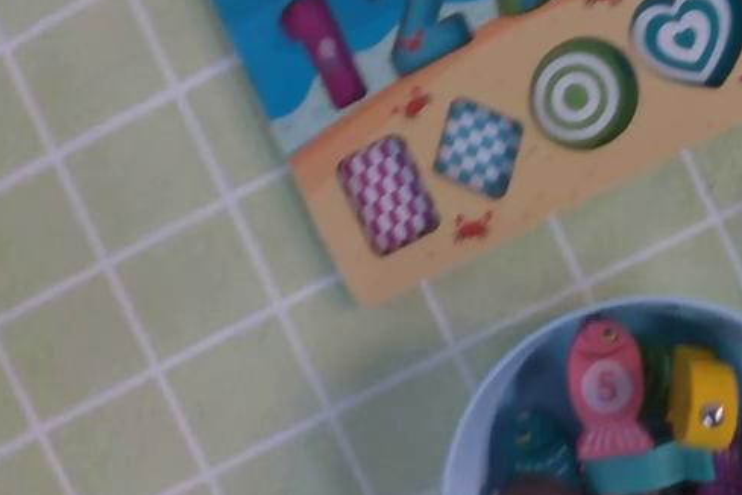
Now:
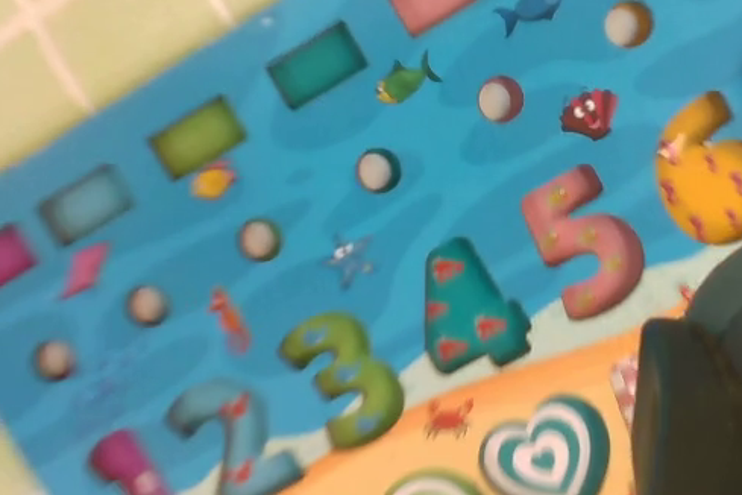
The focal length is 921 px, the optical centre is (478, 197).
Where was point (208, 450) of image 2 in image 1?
[390, 11]
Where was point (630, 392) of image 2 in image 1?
out of view
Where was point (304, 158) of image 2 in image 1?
out of view
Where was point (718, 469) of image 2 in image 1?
on the gripper
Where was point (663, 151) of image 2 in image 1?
out of view
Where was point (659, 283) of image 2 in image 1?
out of view
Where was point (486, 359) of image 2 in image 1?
out of view
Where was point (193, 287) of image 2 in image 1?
out of view
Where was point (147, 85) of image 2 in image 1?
out of view
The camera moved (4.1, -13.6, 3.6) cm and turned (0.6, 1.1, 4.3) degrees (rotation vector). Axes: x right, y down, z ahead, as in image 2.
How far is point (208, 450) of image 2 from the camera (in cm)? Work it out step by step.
Match in image 1: (390, 11)
Lens distortion: small
Corrected for the turn = (390, 11) rotated by (-0.6, -1.1, -4.3) degrees = (359, 28)
Disparity in y = 28 - 450 = -422 px
Pixels from centre = 28 - 197 = -169 px
Depth = (focal length * move down - pixels from centre * move ahead) / disparity = (921 * (-13.6) - (-169) * 3.6) / (-422) = (-12525.6 - (-608.4)) / (-422) = -11917.2 / (-422) = 28.2 cm
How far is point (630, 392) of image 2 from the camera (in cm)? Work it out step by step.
Match in image 1: out of view, so can't triangulate
Estimated depth ≈ 26.9 cm
